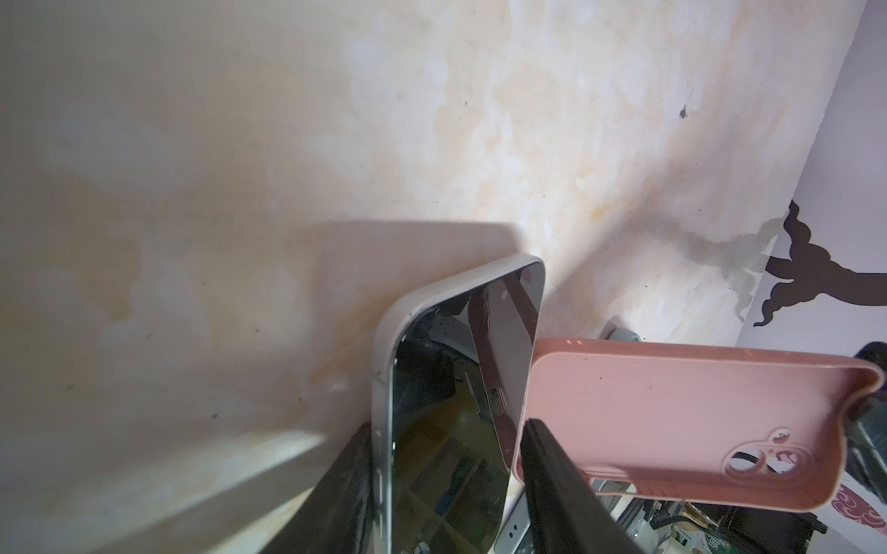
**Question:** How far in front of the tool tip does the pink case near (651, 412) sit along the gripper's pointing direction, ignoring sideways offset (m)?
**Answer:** 0.039 m

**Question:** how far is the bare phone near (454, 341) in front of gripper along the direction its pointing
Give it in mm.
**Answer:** 12 mm

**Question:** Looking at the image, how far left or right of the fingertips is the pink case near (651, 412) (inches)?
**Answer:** right: 3.8 in

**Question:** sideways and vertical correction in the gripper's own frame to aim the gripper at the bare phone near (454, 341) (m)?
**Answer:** right: 0.003 m, up: 0.026 m

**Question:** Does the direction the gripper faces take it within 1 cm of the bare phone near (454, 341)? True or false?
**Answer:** false

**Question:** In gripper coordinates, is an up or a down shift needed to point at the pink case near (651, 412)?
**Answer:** down

